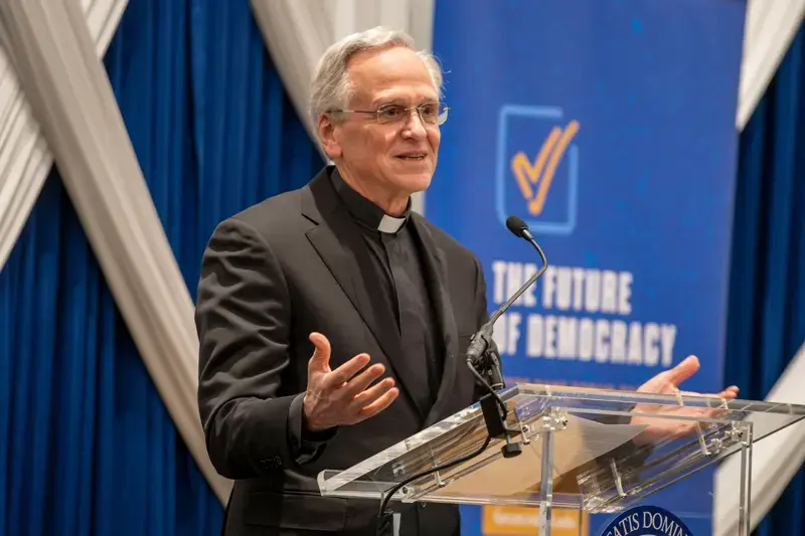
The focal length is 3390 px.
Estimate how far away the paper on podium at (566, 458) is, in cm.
406.4
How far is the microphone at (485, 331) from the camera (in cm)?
407.8
